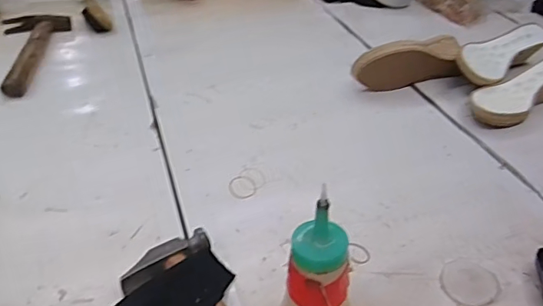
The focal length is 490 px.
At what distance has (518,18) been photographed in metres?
1.125

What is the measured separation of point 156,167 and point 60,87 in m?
0.263

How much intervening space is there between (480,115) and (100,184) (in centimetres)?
55.7

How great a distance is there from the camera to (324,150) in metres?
0.692

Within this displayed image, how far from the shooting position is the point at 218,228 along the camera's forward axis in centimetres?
57.2

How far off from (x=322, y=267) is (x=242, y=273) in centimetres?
16.7

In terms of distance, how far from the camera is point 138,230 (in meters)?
0.571

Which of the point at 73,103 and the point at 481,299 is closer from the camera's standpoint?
the point at 481,299

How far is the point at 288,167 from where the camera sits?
0.650 metres

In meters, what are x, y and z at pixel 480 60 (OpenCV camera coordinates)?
(0.378, -0.167, 0.837)

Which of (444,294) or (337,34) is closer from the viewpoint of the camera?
(444,294)

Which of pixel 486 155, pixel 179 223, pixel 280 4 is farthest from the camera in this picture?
pixel 280 4

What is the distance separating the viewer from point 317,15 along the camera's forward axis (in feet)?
3.711

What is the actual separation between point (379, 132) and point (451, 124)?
0.395ft

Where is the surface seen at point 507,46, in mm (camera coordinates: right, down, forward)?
(443, -200, 861)

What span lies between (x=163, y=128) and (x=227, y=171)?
14.6 cm

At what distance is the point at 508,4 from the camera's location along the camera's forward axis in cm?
117.8

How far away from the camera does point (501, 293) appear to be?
0.475 metres

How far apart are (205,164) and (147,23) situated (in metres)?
0.526

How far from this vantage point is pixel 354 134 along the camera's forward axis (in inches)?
28.73

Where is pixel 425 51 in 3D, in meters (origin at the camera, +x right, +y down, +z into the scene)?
(0.266, -0.173, 0.808)

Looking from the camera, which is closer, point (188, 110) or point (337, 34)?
point (188, 110)

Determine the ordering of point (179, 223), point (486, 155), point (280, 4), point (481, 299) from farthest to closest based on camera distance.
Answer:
point (280, 4) > point (486, 155) > point (179, 223) > point (481, 299)
